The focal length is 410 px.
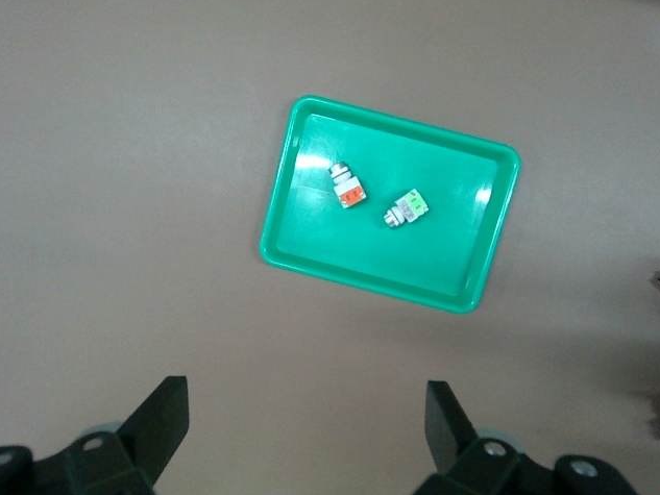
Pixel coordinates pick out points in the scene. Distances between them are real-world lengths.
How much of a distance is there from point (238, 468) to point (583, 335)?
59.8 cm

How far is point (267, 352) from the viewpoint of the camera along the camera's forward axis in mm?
645

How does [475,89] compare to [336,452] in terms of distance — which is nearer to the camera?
[475,89]

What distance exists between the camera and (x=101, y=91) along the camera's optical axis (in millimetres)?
609

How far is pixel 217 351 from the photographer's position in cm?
64.8

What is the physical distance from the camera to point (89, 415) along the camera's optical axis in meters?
0.672

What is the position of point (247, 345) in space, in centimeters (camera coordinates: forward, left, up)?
(64.5, 13.2, -15.7)

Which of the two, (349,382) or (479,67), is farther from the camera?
(349,382)

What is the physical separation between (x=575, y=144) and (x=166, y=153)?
2.000 feet

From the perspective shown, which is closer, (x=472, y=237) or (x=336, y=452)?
(x=472, y=237)

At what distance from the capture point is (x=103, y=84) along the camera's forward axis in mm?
608

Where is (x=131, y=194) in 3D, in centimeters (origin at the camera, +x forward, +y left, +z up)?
(62.5, 30.7, 8.2)

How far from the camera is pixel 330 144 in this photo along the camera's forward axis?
0.603 m

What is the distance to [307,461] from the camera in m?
0.664

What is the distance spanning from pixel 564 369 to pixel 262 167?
0.566 m

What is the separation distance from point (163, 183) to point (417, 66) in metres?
0.419

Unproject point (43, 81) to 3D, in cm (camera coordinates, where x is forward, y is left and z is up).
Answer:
(61.1, 43.3, 25.0)

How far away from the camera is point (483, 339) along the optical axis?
62.7 centimetres

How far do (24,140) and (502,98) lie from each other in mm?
724

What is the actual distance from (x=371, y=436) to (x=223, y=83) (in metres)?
0.598

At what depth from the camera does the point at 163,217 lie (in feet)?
2.058
